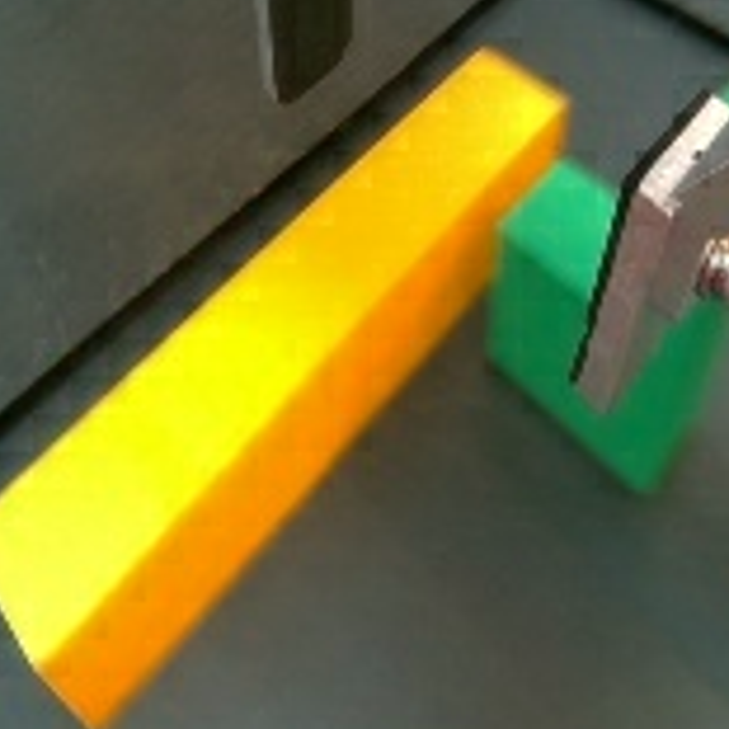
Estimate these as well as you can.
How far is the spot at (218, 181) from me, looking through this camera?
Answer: 272mm
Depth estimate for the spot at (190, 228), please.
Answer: 269mm
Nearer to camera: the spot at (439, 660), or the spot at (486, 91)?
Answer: the spot at (439, 660)
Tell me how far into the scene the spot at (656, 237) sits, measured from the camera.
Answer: 109mm
